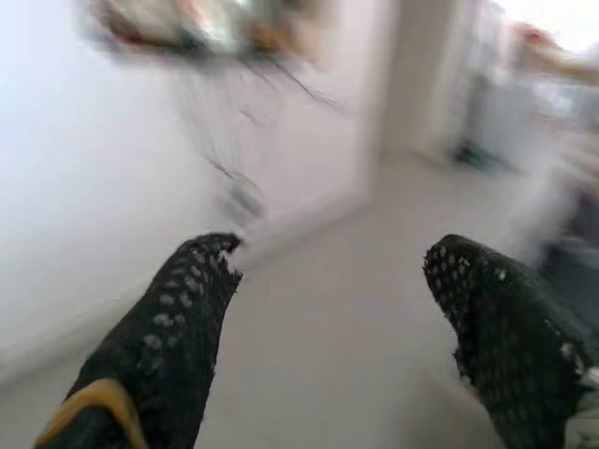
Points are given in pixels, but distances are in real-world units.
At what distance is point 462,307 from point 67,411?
0.077m

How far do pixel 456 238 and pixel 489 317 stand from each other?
2.4cm

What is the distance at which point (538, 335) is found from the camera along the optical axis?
0.064 m

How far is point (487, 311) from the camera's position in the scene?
0.076 meters

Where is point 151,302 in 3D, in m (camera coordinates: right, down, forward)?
(-0.028, 0.015, 0.069)

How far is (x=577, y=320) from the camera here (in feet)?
0.212

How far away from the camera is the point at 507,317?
2.79 inches

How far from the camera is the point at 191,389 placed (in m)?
0.069

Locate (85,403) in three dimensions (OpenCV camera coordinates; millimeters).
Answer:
(-34, 29, 59)

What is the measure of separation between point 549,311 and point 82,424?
78 mm

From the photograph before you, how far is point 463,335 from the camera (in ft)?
0.267

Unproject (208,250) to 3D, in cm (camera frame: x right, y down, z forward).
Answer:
(-2.2, 0.7, 8.7)

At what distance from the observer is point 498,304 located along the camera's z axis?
0.242ft

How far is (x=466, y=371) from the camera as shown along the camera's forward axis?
8.0 cm

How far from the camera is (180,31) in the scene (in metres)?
0.931
